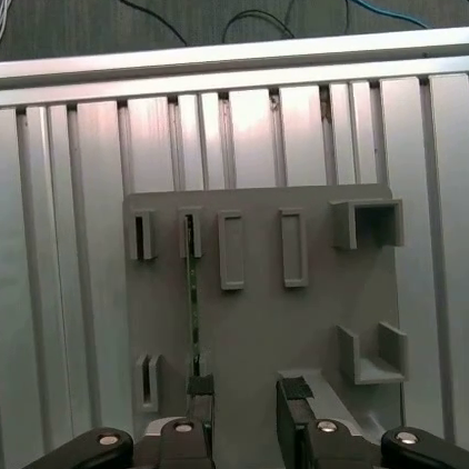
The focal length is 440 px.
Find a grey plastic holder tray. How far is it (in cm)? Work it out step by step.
Pixel: (295, 270)
Edges: (130, 333), (396, 323)
Size in pixels = √((396 − 130)² + (333 − 323)²) = 266 px
True size ≈ 20.4 cm
Distance = focal length × true size ÷ size in pixels = 440 × 20.4 ÷ 266 = 33.7 cm
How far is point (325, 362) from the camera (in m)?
0.34
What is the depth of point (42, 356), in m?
0.34
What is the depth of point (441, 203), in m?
0.34
